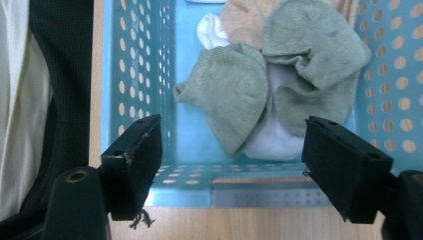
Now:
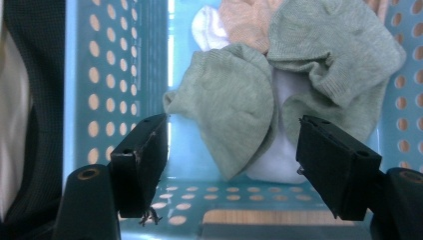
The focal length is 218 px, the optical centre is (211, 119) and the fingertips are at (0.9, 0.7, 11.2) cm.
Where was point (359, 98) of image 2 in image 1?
[337, 88]
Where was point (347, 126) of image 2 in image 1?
[327, 110]
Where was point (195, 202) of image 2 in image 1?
[204, 173]
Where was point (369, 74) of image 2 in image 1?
[342, 66]
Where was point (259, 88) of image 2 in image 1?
[256, 75]
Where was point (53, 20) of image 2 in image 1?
[71, 24]
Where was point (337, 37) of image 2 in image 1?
[316, 37]
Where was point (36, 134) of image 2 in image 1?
[54, 124]
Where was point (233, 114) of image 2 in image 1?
[236, 96]
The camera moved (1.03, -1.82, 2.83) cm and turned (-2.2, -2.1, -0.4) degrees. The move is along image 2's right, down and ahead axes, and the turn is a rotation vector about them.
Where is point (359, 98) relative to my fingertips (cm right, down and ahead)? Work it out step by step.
In image 1: (337, 88)
Lens distortion: small
With the camera's turn undone = (337, 88) rotated by (2.2, 2.1, 0.4) degrees = (349, 80)
Parallax in y = 80 - 98 = -18 px
Pixels from centre = 80 - 119 = -39 px
Depth = (focal length * move down - pixels from centre * move ahead) / parallax = (218 * (-1.82) - (-39) * 2.83) / (-18) = (-396.76 - (-110.37)) / (-18) = -286.39 / (-18) = 15.9 cm
Right of the camera ~ 11.0 cm
Down from the camera ~ -1.6 cm
From the fingertips = (right, down, depth) - fingertips = (11.0, -1.6, 15.9) - (0.9, 0.7, 11.2) = (10.1, -2.3, 4.7) cm
Is that point where the fingertips would close? no
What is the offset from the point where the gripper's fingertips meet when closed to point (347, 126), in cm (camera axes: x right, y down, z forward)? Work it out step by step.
In image 1: (327, 110)
Lens distortion: small
With the camera's turn undone = (327, 110) rotated by (2.2, 2.1, 0.4) degrees = (338, 102)
Parallax in y = 102 - 126 = -24 px
Pixels from centre = 102 - 119 = -17 px
Depth = (focal length * move down - pixels from centre * move ahead) / parallax = (218 * (-1.82) - (-17) * 2.83) / (-24) = (-396.76 - (-48.11)) / (-24) = -348.65 / (-24) = 14.5 cm
Right of the camera ~ 9.2 cm
Down from the camera ~ 0.5 cm
From the fingertips = (right, down, depth) - fingertips = (9.2, 0.5, 14.5) - (0.9, 0.7, 11.2) = (8.3, -0.2, 3.3) cm
Is that point where the fingertips would close? no
